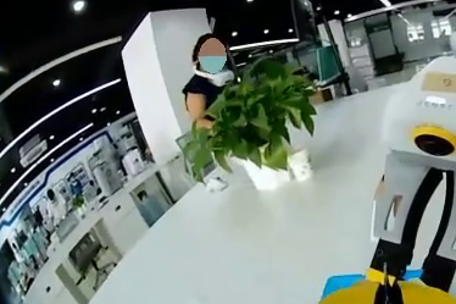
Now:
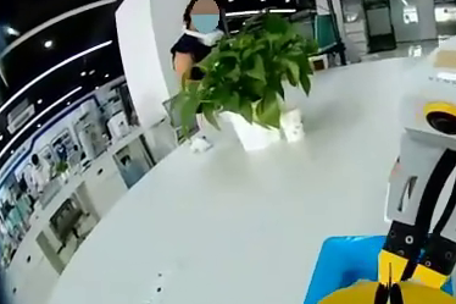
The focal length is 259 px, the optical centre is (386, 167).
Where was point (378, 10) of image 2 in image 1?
[380, 32]
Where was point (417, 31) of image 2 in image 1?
[421, 49]
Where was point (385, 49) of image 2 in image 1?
[392, 71]
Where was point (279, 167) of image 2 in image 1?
[290, 207]
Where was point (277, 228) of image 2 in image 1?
[289, 266]
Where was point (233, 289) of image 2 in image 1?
out of view
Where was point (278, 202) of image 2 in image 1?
[289, 240]
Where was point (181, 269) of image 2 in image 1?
out of view
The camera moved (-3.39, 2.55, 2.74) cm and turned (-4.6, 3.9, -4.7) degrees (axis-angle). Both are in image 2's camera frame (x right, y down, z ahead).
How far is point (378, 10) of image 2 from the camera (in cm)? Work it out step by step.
In image 1: (380, 32)
Lens distortion: too large to triangulate
Depth by eye ~ 480.2 cm
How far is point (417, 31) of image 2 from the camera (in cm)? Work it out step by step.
In image 1: (421, 49)
Lens distortion: too large to triangulate
Depth by eye ~ 498.3 cm
